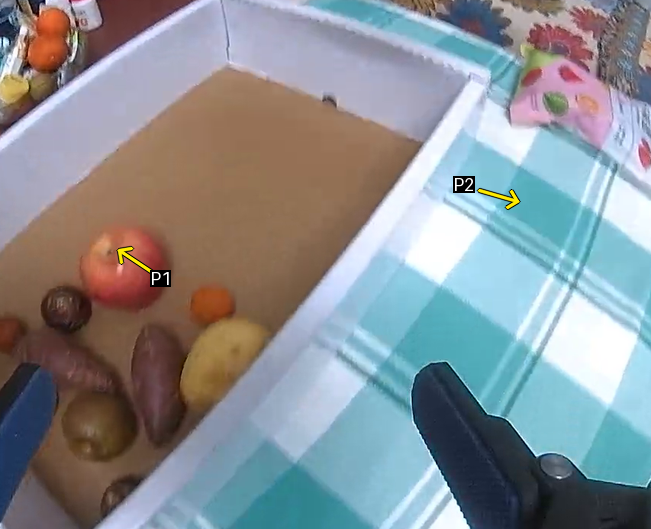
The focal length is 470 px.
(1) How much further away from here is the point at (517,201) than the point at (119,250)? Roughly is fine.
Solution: By about 11 centimetres.
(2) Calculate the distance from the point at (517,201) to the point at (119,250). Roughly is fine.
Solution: That's roughly 36 centimetres.
